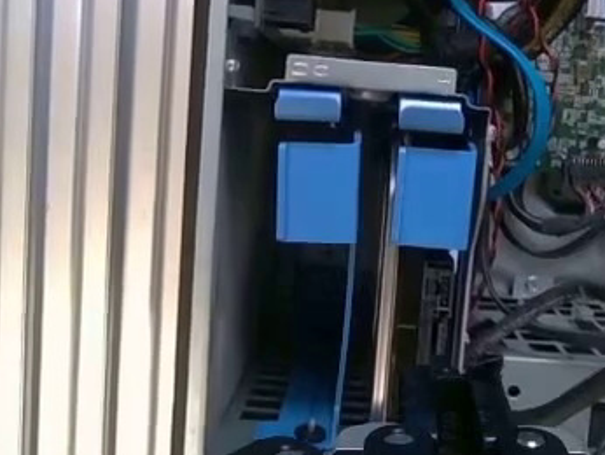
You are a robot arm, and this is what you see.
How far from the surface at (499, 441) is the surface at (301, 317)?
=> My estimate is 20.4 centimetres.
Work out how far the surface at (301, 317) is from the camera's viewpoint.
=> I'd estimate 31.5 centimetres.
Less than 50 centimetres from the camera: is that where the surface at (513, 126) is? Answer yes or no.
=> yes
